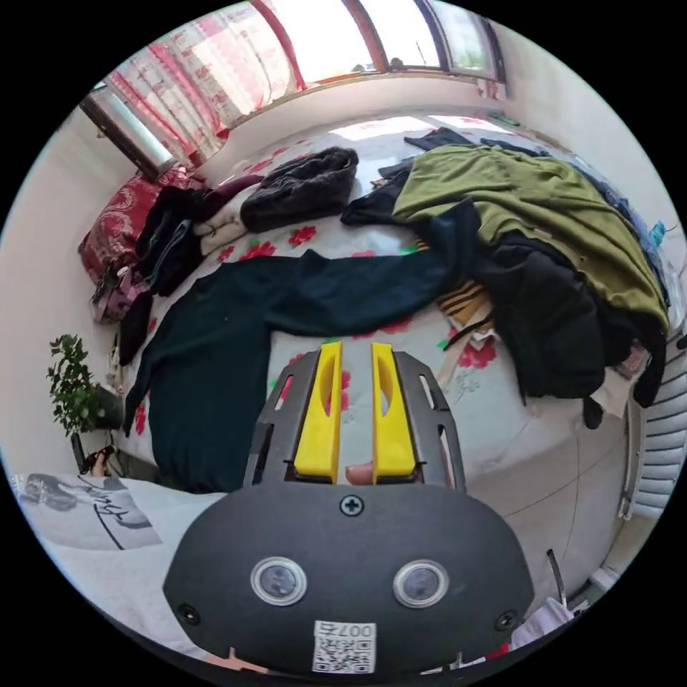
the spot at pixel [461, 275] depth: 12.0 inches
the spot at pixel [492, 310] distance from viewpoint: 11.5 inches
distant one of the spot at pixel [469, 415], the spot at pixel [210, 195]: the spot at pixel [210, 195]
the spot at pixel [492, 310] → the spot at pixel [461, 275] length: 3.4 inches
